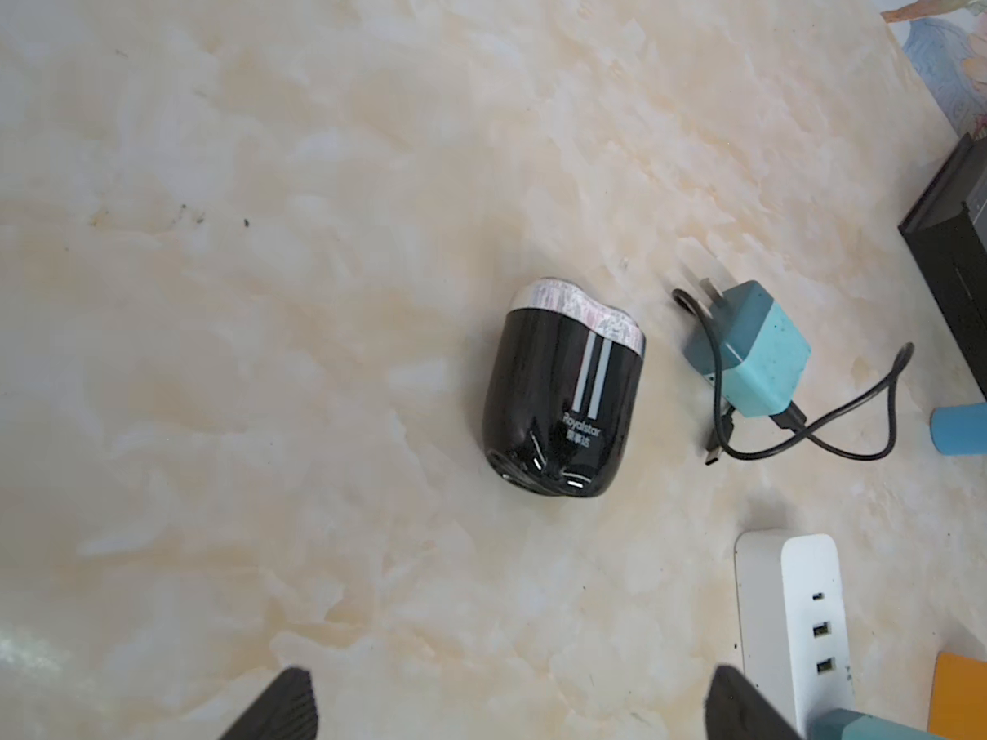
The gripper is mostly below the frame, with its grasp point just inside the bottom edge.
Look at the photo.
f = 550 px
1. From the tips of the fingers, how far forward along the approach axis is the teal charger near column 749, row 362 (meters)? A rough figure will do. Answer in a sentence.
The approach depth from the fingertips to the teal charger near column 749, row 362 is about 0.15 metres.
2. find the forward offset of the black electric shaver near column 563, row 396 from the fingertips along the tool axis
Measure in meters. A rough figure will do. Answer in a sentence.
Only counting the approach direction, the black electric shaver near column 563, row 396 is forward of the fingertip plane by 0.10 metres.
3. By how much, and which way, is the teal charger near column 749, row 362 off to the side of the gripper (meters)? A rough figure will do. Answer in a sentence.
The off-center distance of the teal charger near column 749, row 362 from the gripper centerline is 0.10 metres to the right.
